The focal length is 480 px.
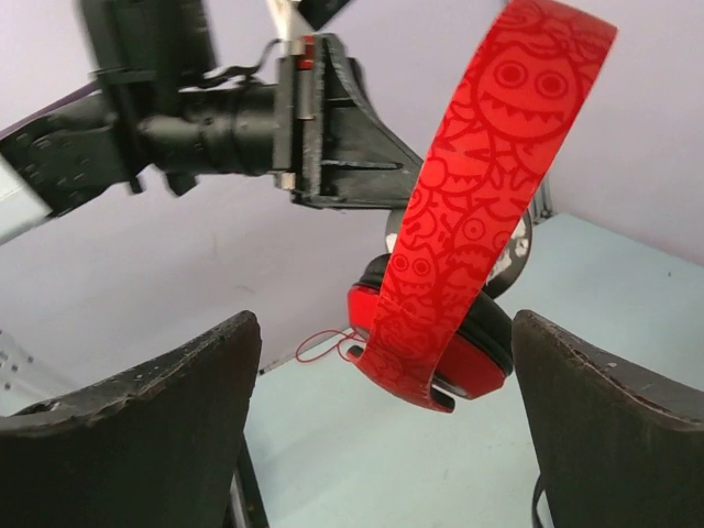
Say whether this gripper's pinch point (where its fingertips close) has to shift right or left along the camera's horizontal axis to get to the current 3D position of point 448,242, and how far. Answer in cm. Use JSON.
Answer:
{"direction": "right", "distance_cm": 2.0}

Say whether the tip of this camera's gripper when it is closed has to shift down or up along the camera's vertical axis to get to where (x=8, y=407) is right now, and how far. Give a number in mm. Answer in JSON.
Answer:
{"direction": "down", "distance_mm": 108}

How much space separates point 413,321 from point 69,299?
28.07 inches

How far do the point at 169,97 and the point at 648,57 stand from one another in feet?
2.072

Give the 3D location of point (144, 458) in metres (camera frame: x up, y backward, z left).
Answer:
(-0.033, -0.083, 0.035)

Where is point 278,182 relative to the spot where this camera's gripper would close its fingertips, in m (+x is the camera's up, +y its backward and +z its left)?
(0.066, -0.131, 0.052)

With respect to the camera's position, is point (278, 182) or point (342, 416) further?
point (342, 416)

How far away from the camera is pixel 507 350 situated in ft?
0.675

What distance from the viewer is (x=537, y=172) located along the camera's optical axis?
136 millimetres

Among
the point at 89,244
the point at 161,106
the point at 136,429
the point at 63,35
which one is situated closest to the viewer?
the point at 136,429

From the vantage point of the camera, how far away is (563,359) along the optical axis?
0.101 meters

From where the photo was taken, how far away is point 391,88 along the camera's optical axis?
773 mm

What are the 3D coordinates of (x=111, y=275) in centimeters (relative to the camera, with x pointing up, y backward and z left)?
(-1.7, -73.3, 35.8)

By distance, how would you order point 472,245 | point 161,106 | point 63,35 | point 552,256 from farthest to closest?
point 552,256, point 63,35, point 161,106, point 472,245

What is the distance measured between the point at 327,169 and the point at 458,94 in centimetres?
14.7

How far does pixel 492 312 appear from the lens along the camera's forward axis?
0.200m

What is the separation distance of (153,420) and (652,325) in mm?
691

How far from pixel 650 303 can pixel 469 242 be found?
25.13 inches

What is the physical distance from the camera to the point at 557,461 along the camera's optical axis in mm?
107

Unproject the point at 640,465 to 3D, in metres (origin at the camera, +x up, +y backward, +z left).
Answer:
(-0.032, -0.070, -0.045)

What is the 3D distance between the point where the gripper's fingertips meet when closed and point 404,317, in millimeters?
13

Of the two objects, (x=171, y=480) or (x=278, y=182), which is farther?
(x=278, y=182)

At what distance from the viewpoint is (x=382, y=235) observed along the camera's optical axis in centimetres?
87.5

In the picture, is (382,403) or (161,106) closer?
(161,106)

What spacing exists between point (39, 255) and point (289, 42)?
22.99 inches

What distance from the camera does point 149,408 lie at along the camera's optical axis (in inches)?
3.34

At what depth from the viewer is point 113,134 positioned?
0.303 meters
